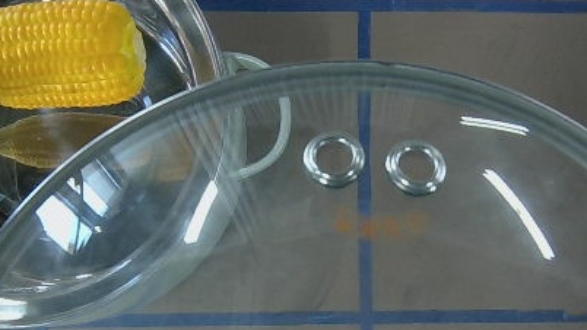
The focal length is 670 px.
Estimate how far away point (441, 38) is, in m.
0.515
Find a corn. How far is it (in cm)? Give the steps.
Position in the image: (72, 53)
Edge pixels: (7, 8), (10, 106)
Size in pixels = √((10 - 7)² + (106 - 8)²) = 98 px
Real size ≈ 5.0 cm
Distance = focal length × real size / size in pixels = 670 × 5.0 / 98 = 34.2 cm
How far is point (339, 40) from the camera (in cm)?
51.2
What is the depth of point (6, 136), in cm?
46.5
